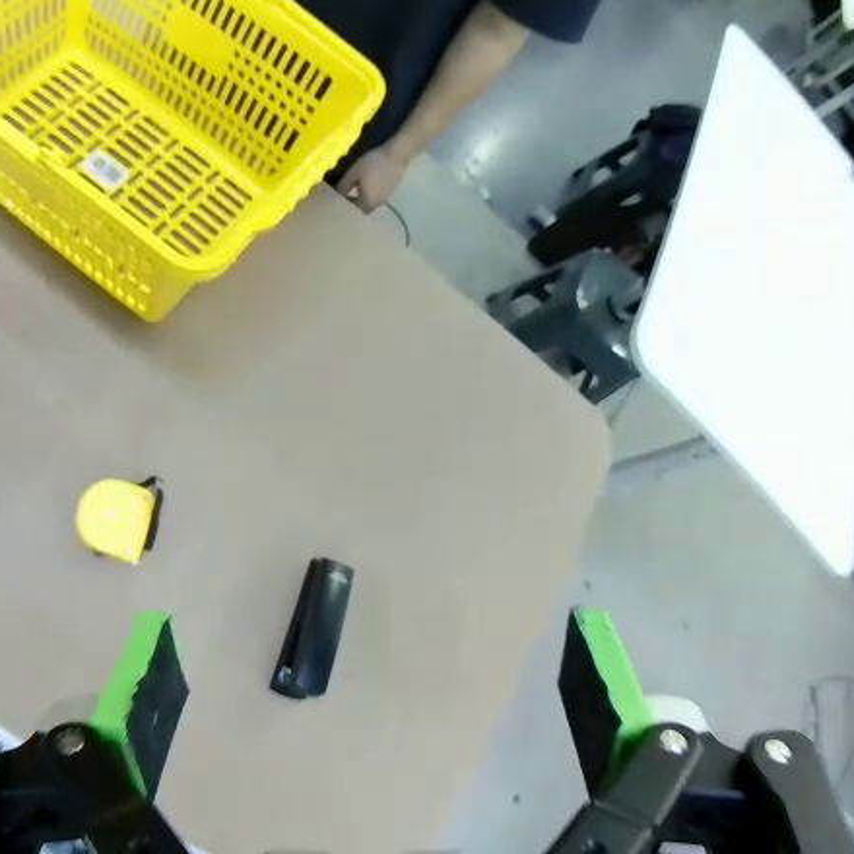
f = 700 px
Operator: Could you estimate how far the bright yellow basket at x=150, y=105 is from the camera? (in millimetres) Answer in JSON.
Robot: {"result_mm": 645}
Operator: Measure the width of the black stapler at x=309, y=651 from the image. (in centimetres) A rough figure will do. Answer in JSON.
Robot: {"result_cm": 4}
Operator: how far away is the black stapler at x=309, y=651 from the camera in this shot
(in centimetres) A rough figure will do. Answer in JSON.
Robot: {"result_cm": 53}
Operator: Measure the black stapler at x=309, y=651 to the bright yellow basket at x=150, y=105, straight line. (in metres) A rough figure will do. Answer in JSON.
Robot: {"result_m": 0.54}
